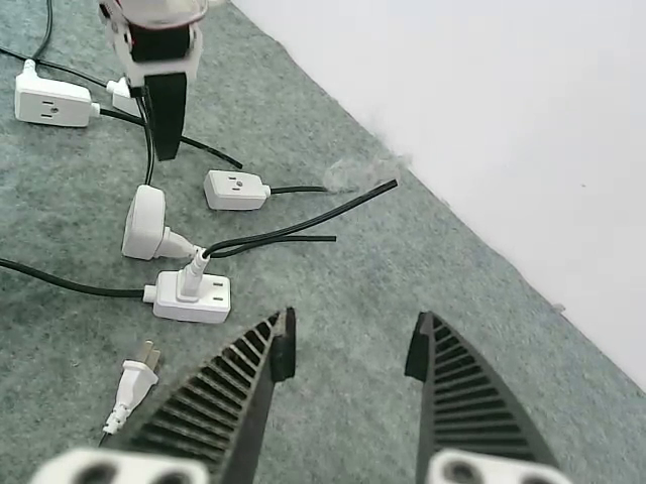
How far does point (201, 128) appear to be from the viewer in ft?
1.45

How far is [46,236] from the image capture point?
0.30m

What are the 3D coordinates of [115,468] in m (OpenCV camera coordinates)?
(-0.035, 0.036, 0.072)

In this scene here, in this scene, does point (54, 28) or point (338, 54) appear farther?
point (338, 54)

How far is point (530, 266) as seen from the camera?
57.0cm

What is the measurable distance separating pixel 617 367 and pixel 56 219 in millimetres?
611

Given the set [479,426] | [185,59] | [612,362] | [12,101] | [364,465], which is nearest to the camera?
[479,426]

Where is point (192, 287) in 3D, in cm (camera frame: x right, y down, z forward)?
(-9.2, 3.0, 29.9)

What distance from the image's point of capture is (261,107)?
51.3 cm

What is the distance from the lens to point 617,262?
514mm

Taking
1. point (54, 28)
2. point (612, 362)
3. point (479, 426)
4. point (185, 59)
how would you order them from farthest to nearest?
point (612, 362) → point (54, 28) → point (185, 59) → point (479, 426)

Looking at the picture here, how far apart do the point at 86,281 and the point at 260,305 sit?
12.0 centimetres

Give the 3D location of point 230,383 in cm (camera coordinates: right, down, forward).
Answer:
(-2.2, 3.1, 10.0)

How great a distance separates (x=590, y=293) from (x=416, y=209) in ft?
0.76

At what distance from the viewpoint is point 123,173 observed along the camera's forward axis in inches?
14.31

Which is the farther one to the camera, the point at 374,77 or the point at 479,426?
the point at 374,77

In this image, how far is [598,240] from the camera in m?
0.52

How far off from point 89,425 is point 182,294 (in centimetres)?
9.1

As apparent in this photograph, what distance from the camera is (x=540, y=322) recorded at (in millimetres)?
528

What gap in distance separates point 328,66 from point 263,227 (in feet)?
0.98

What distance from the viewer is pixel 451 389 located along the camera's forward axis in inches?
3.84

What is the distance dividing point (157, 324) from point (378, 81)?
410 mm
